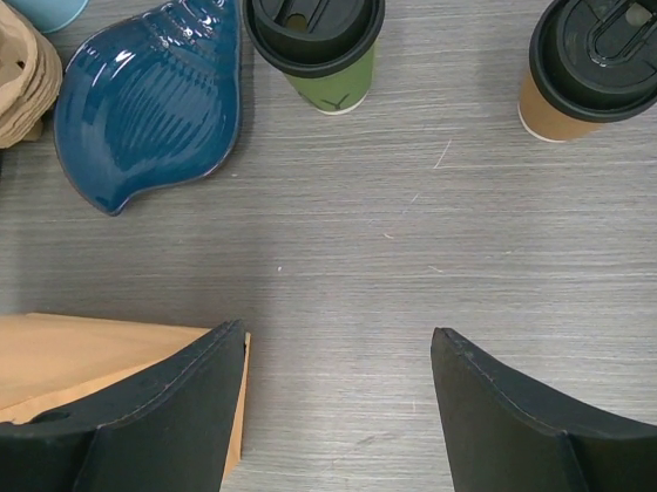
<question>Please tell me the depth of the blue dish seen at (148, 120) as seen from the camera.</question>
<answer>393 millimetres</answer>
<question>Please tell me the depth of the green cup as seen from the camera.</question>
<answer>268 millimetres</answer>
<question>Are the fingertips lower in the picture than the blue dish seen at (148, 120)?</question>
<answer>yes</answer>
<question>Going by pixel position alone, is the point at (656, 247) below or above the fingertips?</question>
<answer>above</answer>
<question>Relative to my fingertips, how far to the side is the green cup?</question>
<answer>left: 12 millimetres</answer>
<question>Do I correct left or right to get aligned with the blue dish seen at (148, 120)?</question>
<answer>left</answer>
